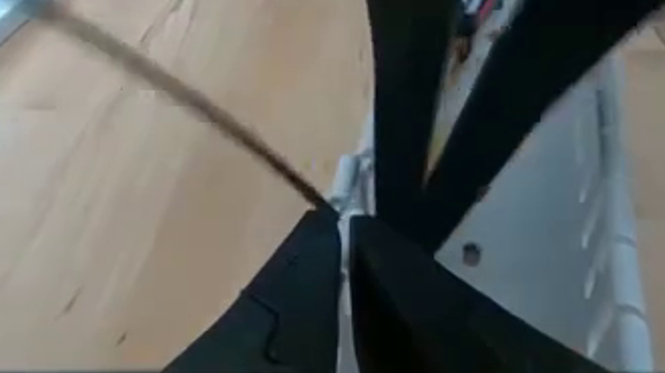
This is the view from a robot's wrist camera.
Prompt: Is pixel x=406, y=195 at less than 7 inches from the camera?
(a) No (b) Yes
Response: b

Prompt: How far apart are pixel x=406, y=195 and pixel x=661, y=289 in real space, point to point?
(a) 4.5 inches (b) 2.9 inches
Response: b

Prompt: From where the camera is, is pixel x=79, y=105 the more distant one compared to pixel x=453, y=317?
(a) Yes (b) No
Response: a

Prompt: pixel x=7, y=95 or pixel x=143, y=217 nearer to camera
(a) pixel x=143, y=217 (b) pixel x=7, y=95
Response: a

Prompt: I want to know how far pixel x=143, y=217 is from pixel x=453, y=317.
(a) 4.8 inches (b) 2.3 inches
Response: a

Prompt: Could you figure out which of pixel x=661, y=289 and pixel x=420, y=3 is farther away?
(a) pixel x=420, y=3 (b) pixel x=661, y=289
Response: b

